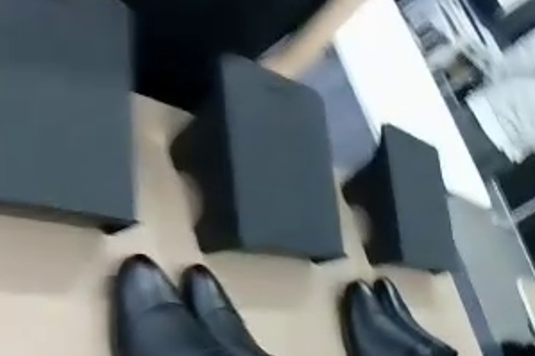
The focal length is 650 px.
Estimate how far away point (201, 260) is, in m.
0.739
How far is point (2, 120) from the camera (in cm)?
50.0
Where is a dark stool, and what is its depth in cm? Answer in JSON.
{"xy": [256, 145], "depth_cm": 76.4}
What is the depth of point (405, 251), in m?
1.036
